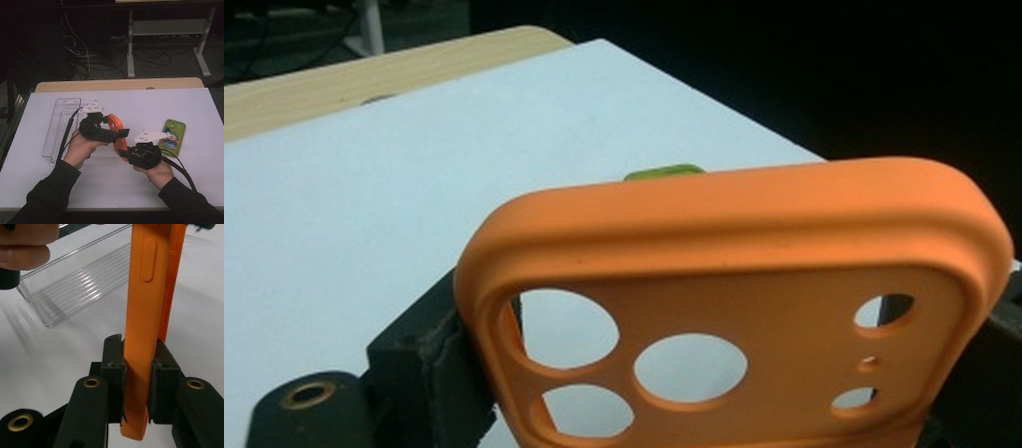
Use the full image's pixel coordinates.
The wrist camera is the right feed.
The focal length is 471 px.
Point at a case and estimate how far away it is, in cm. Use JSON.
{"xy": [742, 271], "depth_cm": 6.0}
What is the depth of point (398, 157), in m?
0.311
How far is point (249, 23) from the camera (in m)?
1.580
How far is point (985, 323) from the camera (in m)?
0.070
